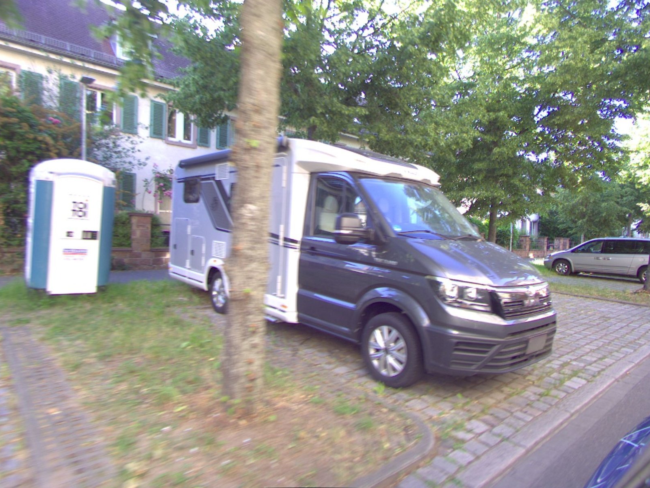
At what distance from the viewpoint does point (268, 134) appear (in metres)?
2.84

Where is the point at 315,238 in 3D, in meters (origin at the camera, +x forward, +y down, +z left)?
(4.94, -0.07, 0.11)

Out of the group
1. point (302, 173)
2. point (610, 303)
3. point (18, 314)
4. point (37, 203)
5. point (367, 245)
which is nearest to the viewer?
point (367, 245)

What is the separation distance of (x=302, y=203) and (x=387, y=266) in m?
1.57

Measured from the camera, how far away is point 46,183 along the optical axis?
20.5 ft

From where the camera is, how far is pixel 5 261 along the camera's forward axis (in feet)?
29.6

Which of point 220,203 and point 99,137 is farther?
point 99,137

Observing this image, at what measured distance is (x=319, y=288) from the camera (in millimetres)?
4795

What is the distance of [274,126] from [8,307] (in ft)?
18.5

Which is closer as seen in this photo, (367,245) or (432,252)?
(432,252)

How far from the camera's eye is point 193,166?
736 cm

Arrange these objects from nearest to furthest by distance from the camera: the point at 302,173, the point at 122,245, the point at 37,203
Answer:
the point at 302,173
the point at 37,203
the point at 122,245

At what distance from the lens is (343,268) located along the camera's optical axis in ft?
14.7

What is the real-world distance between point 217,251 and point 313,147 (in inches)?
107

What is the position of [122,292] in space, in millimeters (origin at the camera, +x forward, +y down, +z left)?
(7026, 822, 3597)

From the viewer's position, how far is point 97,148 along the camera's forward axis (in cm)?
1304

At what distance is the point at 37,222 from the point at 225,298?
3201 millimetres

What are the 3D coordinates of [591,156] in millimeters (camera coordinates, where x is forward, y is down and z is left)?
(17567, -3594, -11337)

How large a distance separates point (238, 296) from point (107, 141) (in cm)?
964

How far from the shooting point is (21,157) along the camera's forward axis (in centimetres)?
908

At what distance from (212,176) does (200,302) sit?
7.07 feet

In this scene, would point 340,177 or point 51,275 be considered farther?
point 51,275

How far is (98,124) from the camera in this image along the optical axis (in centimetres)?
458
